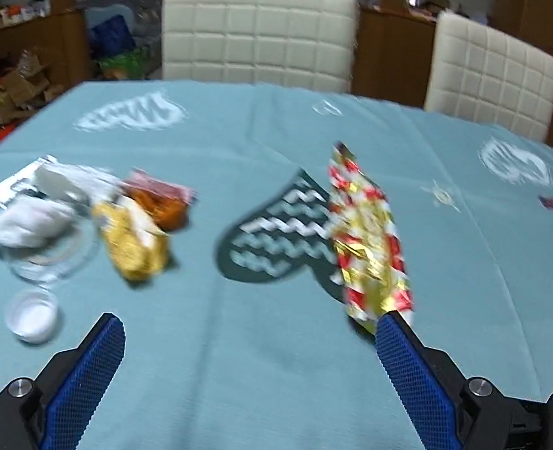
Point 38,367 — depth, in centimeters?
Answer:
About 16.3cm
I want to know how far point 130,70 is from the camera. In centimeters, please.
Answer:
About 228.8cm
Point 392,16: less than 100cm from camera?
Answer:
No
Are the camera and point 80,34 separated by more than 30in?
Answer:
Yes
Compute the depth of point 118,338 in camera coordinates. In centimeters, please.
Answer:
About 9.9cm
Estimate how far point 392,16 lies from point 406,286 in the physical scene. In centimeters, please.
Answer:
About 184.3cm
